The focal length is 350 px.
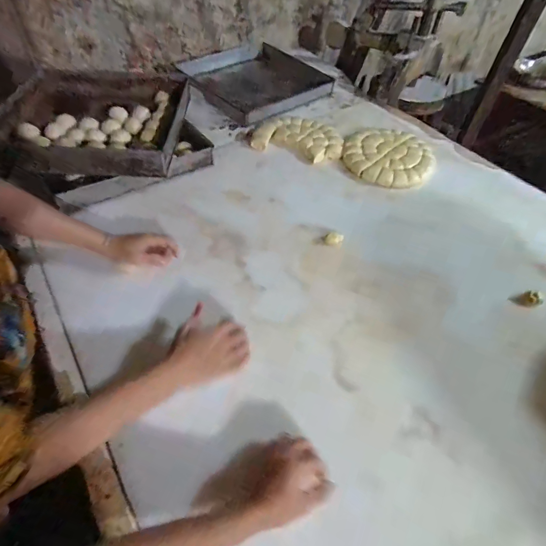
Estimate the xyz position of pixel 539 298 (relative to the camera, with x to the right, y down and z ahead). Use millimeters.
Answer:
(527, 50, 694)

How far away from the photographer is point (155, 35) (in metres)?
1.57

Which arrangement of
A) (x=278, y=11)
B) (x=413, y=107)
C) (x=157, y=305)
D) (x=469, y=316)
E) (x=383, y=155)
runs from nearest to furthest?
1. (x=157, y=305)
2. (x=469, y=316)
3. (x=383, y=155)
4. (x=413, y=107)
5. (x=278, y=11)

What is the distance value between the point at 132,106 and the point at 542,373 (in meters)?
1.17

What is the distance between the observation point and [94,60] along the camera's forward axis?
5.044ft

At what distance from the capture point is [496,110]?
2.10 metres

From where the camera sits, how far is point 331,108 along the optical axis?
1.26 meters

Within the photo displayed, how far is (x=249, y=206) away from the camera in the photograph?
2.865ft

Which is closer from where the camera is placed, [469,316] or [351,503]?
[351,503]

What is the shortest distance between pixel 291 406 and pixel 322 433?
63 millimetres

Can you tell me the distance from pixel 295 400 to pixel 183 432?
0.18 meters

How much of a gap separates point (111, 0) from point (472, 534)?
1.98m

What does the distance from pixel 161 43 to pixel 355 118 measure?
1.01 meters

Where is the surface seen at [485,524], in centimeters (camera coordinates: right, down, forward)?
(26.8, 31.7, 44.2)

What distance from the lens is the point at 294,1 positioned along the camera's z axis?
69.30 inches

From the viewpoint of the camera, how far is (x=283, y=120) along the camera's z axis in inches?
45.63

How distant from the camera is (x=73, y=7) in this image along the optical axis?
140.8 centimetres

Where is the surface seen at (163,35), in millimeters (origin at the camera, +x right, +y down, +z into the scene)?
(-492, -1063, 1590)

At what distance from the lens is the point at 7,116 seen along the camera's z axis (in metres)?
0.91

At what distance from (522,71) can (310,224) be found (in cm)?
193.9

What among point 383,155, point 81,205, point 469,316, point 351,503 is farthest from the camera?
point 383,155

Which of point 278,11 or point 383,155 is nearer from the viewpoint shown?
point 383,155

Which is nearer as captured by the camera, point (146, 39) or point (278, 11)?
point (146, 39)
